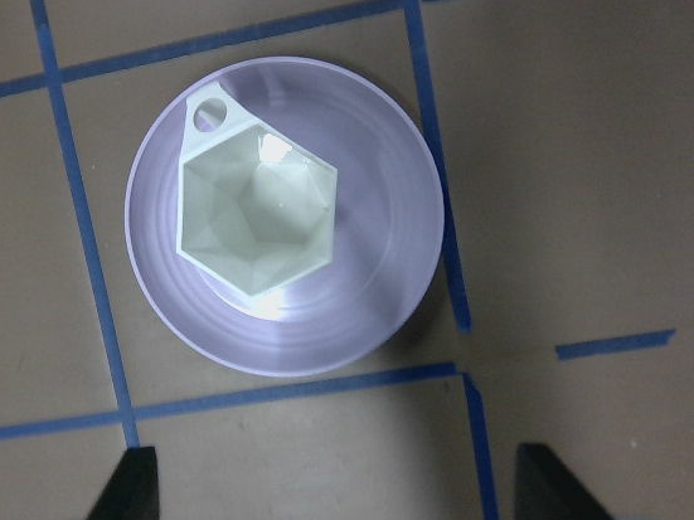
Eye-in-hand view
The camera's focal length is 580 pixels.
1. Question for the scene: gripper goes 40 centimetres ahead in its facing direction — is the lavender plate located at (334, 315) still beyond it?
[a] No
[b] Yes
a
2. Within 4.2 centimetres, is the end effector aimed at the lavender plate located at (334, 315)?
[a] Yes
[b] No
a
